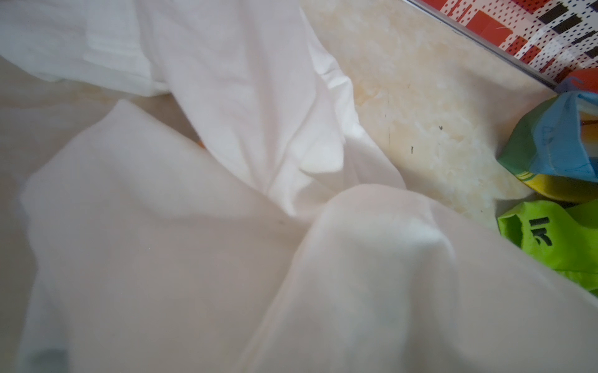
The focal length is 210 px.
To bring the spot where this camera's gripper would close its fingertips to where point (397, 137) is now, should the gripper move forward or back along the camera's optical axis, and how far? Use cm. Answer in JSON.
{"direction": "forward", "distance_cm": 9.5}

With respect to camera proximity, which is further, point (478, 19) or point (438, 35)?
point (478, 19)

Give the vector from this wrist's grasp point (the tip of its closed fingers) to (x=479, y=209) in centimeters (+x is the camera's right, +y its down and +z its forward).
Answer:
(17.4, -2.8, 11.1)

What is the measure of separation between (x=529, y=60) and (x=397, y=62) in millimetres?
300

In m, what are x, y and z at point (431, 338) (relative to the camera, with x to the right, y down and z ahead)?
(0.046, 0.052, 0.075)

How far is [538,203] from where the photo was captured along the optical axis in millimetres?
225

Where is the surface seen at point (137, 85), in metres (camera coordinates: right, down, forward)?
(-0.101, -0.057, 0.127)

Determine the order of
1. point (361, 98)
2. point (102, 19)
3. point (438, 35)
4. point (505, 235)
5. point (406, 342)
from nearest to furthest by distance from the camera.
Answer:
point (406, 342), point (102, 19), point (361, 98), point (505, 235), point (438, 35)

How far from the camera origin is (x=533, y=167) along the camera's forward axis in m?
0.19

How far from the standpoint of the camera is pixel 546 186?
229mm

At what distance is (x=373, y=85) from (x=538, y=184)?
0.702 feet

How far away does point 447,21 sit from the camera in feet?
0.99

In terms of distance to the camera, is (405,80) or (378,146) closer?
(378,146)

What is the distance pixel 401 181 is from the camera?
174 mm

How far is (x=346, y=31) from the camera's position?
7.66 inches

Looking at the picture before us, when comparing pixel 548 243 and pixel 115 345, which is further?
pixel 548 243

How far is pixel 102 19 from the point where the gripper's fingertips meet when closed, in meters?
0.19

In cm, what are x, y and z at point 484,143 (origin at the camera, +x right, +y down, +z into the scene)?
(19.9, -4.2, 22.9)

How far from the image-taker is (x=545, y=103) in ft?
0.64

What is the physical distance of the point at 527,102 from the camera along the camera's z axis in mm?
279

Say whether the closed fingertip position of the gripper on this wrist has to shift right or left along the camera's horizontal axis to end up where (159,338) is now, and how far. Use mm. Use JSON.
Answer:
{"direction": "left", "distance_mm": 46}

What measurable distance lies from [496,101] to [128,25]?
36.7cm

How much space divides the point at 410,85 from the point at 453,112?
0.06 metres

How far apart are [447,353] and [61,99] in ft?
0.68

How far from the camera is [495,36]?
310mm

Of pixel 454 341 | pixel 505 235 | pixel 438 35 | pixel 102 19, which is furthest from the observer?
pixel 438 35

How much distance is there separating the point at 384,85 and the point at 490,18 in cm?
24.6
